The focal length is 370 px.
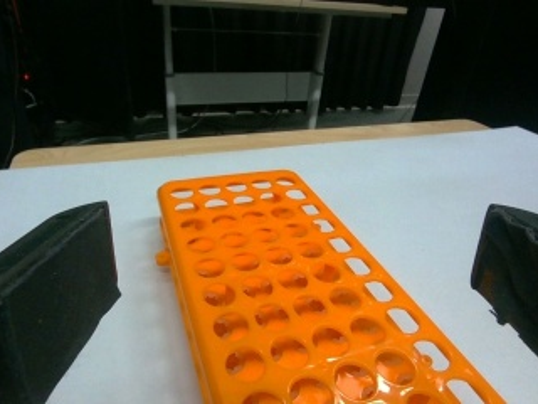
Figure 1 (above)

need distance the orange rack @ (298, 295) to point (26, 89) Around 74.9 inches.
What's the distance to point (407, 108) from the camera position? Point (407, 108) sits about 109.4 inches away.
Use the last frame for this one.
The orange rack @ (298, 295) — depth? Roughly 8.2 inches.
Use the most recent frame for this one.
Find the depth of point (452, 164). Point (452, 164) sits about 19.9 inches away.
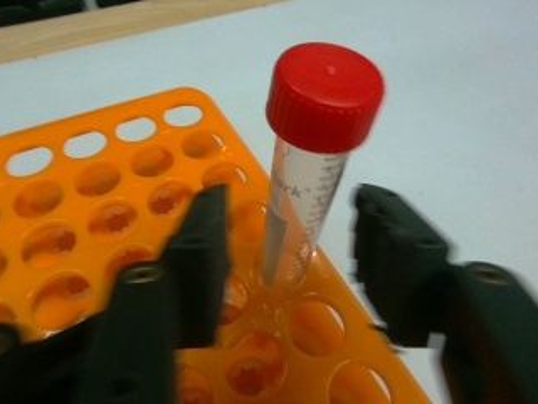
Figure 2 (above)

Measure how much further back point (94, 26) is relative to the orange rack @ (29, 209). by 7.7 inches
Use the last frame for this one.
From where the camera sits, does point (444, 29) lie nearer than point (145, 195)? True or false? false
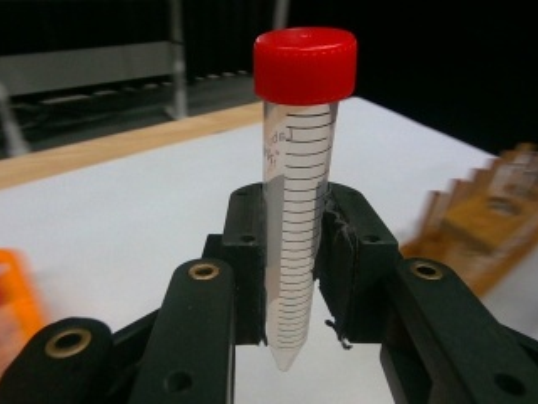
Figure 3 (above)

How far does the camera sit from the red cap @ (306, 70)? That's 2.3 inches.
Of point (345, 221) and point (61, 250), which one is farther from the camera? Point (61, 250) is the more distant one.
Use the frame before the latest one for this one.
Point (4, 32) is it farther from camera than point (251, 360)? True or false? true
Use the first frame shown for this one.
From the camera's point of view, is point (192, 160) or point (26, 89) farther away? Point (26, 89).
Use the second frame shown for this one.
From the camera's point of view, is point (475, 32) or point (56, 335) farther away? Probably point (475, 32).
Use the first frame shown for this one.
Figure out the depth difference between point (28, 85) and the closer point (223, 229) It's 56.6 inches deeper.
